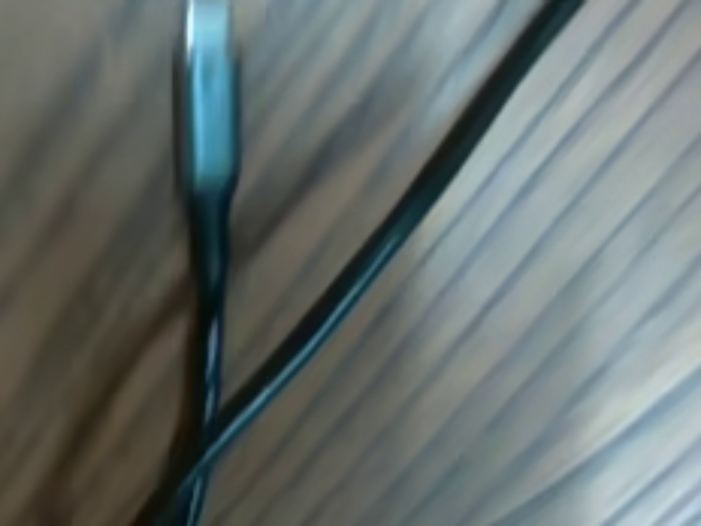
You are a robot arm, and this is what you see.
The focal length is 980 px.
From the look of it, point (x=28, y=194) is 6.6 inches from the camera.
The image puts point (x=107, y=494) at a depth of 6.9 inches.
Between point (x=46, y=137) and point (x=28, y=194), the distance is 0.4 inches.
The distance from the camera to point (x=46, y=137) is 6.6 inches.
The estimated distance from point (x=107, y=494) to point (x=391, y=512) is 2.0 inches.
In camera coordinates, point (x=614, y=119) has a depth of 6.7 inches.
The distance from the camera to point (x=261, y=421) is 6.9 inches.
